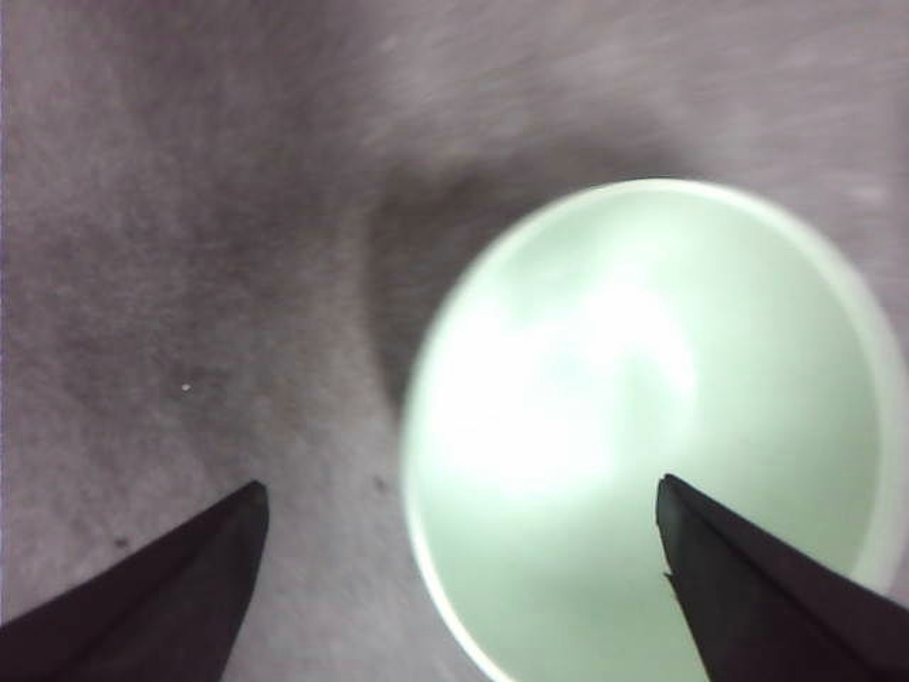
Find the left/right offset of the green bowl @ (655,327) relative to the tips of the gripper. Best guess: 0.058 m right.
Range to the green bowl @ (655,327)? I'd say 0.201 m.
